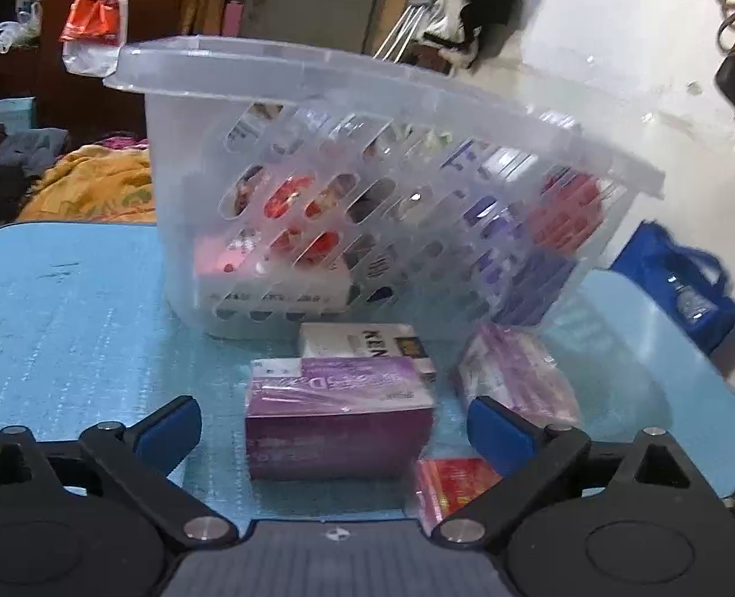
> Tell me how far it is between the spot at pixel (128,20) and the spot at pixel (339,487).
(1) 56 in (2) 20 in (3) 93 in (4) 34 in
3
> If I drew a straight line from the spot at pixel (419,265) to the spot at pixel (692,187), how long would it be?
(1) 14 in (2) 30 in (3) 6 in
2
> Checking: how far is the spot at pixel (692,187) from my camera right now?
(1) 25 in (2) 12 in (3) 6 in
1
> How far away does the spot at pixel (339,487) sit from the point where this was shot?
(1) 12 in (2) 6 in (3) 27 in (4) 3 in
2
> Range to the spot at pixel (219,212)?
(1) 2 in (2) 3 in (3) 1 in (4) 6 in
4
> Is it the case that the spot at pixel (131,218) lies farther from the camera than the spot at pixel (128,20)?
(1) Yes (2) No
2
